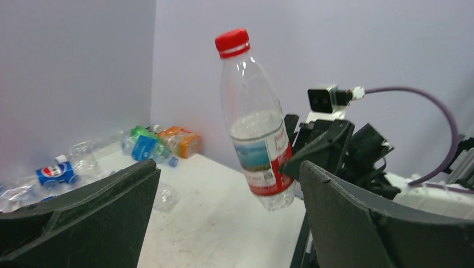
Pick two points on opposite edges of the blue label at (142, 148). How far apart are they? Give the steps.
Real span ≈ 6.0 cm
Opposite edges: (135, 145), (152, 152)
Span in pixels = √((152 − 135)² + (152 − 145)²) = 18 px
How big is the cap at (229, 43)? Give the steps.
Real span ≈ 3.3 cm
Opposite edges: (217, 49), (248, 37)
Span in pixels = √((248 − 217)² + (49 − 37)²) = 33 px
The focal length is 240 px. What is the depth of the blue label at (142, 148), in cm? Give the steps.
Distance from the camera = focal length × real span / span in pixels = 240 × 6.0 / 18 = 80.0 cm
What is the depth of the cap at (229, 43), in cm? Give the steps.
Distance from the camera = focal length × real span / span in pixels = 240 × 3.3 / 33 = 24.0 cm
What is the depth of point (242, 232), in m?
0.64
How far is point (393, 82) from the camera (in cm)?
67.3
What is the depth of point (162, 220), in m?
0.62
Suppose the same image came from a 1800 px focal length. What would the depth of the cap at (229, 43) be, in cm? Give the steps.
Distance from the camera = focal length × real span / span in pixels = 1800 × 3.3 / 33 = 180.0 cm
